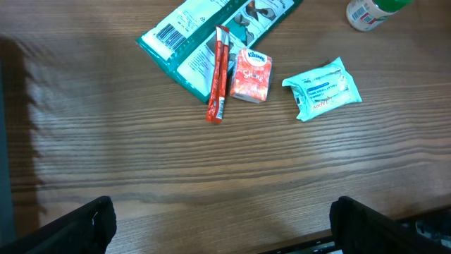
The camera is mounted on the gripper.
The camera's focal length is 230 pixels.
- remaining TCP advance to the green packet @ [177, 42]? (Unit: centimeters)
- The green packet @ [177, 42] is 30 cm ahead.
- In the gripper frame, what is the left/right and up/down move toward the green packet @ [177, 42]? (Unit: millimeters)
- Move the gripper 73 mm left and 35 mm up.
